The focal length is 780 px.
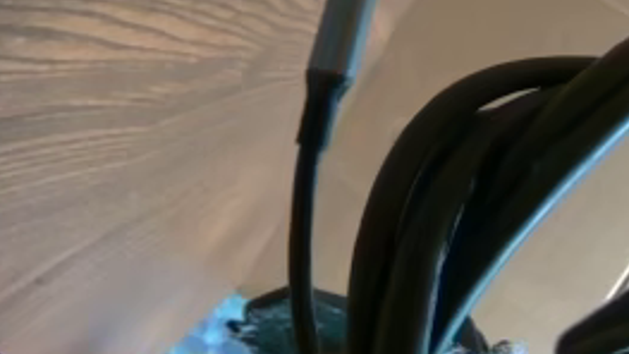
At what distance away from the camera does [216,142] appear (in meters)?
0.523

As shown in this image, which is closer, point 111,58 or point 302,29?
point 111,58

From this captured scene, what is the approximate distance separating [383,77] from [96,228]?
644mm

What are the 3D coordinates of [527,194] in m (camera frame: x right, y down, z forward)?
(0.025, 0.002, 0.088)

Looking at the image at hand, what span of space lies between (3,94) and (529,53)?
80.8 cm

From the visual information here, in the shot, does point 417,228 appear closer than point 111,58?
Yes

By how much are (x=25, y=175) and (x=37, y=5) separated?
0.281 ft

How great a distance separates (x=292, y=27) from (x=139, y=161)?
0.540 ft

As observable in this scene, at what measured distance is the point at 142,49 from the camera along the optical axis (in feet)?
1.089

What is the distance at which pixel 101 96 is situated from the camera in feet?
1.071

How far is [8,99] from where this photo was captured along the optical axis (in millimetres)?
263

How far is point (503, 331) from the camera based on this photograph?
1037mm

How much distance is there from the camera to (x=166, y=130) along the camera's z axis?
421mm

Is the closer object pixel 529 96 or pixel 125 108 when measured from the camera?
pixel 529 96

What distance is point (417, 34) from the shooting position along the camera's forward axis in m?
0.990

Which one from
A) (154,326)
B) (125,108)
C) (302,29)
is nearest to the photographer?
(125,108)

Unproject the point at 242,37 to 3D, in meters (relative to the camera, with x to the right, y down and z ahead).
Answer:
(-0.040, -0.080, 0.442)

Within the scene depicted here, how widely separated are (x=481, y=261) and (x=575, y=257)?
0.970 m

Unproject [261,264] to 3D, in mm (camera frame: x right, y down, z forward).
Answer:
(-68, 117, 1086)

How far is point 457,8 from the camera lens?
973 millimetres

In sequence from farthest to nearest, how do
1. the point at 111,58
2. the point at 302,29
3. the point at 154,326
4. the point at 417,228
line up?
the point at 154,326
the point at 302,29
the point at 111,58
the point at 417,228

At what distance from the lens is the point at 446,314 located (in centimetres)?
8.8

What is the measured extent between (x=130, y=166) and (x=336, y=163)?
64.7 cm
